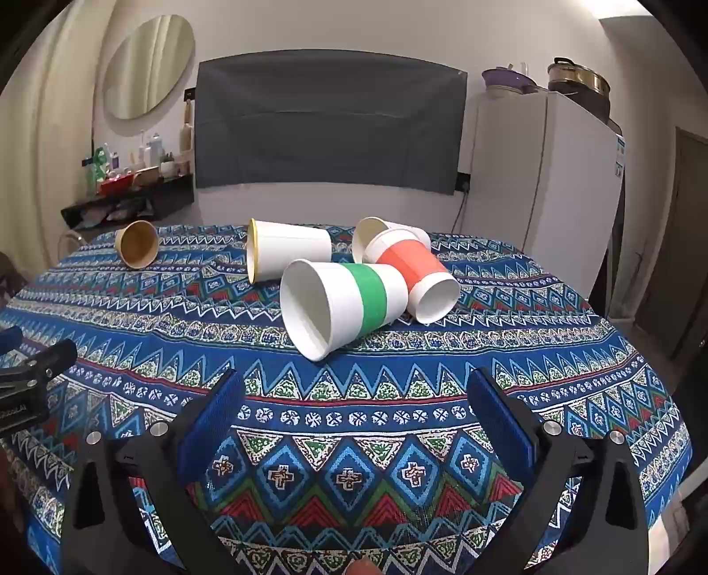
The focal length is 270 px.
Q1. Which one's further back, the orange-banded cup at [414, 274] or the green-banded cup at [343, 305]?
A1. The orange-banded cup, I'd say.

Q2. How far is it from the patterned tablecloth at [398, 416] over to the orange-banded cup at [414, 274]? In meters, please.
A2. 0.129 m

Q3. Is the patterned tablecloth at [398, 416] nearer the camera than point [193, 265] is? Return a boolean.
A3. true

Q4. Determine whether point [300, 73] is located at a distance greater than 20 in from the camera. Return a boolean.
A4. true

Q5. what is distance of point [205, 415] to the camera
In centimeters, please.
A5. The camera is 7.3 cm from point [205, 415].

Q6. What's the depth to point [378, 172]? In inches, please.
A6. Its depth is about 41.3 in.

